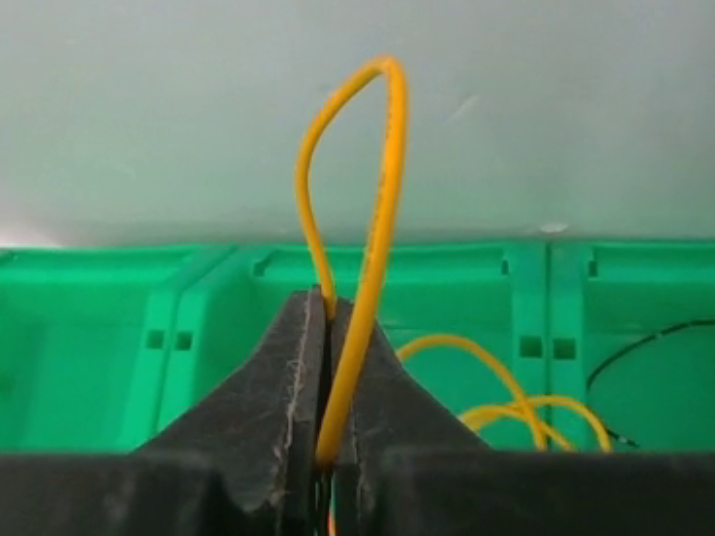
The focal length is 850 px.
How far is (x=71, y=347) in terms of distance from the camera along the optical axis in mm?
372

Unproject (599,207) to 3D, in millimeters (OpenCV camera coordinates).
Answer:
(83, -21, 291)

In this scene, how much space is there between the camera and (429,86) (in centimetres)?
24.1

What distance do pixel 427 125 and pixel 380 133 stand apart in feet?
0.05

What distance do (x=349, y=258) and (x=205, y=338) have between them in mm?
70

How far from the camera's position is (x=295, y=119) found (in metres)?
0.27

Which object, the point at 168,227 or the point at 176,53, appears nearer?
the point at 176,53

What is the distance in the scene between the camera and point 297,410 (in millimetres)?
94

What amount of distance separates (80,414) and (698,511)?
14.06 inches

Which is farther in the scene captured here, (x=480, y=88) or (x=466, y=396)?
(x=466, y=396)

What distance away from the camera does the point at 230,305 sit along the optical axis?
0.30 m

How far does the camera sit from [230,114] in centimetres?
26.9

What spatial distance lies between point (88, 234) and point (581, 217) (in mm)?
217

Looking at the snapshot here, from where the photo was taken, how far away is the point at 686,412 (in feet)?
1.01

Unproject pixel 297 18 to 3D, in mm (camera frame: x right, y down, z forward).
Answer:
(-16, -66, 220)

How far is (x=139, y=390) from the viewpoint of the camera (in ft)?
0.90

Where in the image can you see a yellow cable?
[394, 166]

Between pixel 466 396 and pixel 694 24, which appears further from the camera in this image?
pixel 466 396
